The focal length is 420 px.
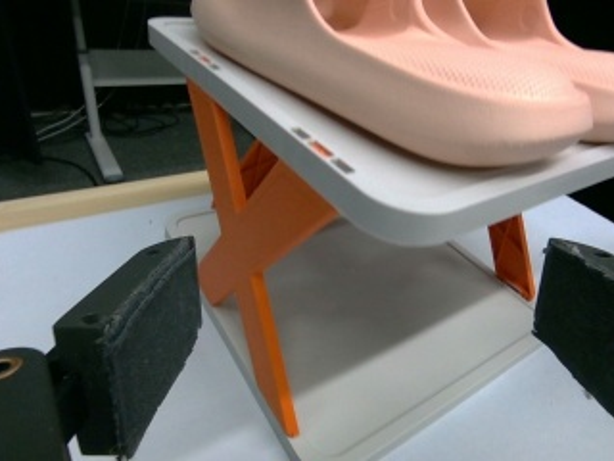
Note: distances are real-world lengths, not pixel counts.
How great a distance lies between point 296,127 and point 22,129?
1561 millimetres

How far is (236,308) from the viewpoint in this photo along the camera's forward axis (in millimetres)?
291

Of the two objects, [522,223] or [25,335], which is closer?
[25,335]

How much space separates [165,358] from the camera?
0.082 m

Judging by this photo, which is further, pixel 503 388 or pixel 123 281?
pixel 503 388

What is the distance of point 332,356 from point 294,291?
0.063m

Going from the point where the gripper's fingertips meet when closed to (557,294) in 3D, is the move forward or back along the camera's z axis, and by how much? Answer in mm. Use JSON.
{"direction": "back", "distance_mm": 26}

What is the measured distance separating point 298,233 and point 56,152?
193.3cm

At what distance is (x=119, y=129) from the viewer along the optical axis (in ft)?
6.596

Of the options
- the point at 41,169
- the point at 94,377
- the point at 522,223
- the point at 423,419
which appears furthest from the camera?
the point at 41,169

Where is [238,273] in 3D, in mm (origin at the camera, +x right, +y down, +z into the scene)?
(-37, 23, 229)

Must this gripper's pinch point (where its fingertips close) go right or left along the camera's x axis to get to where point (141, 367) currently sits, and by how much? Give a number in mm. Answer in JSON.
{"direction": "left", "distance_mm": 45}

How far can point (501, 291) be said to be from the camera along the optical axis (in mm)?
345

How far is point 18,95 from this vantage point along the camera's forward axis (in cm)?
131.6

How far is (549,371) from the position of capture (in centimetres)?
29.3

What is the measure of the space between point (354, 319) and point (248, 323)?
93mm

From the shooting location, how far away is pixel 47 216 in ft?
1.312

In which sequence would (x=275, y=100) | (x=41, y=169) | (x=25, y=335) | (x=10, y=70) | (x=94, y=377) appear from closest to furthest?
(x=94, y=377)
(x=275, y=100)
(x=25, y=335)
(x=10, y=70)
(x=41, y=169)

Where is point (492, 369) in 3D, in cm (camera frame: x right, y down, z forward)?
(12.6, 9.5, 27.5)

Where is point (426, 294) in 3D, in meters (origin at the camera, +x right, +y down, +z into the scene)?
(0.097, 0.052, 0.329)

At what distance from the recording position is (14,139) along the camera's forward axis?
1.430 metres

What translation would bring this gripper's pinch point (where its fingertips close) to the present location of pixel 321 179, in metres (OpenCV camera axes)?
(-0.012, -0.024, 0.030)

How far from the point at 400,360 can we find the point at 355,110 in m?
0.179

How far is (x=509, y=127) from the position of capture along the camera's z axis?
132 mm

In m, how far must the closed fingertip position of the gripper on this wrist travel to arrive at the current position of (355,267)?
0.236

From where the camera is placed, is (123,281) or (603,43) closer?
(123,281)

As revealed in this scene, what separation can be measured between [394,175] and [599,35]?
120.3cm
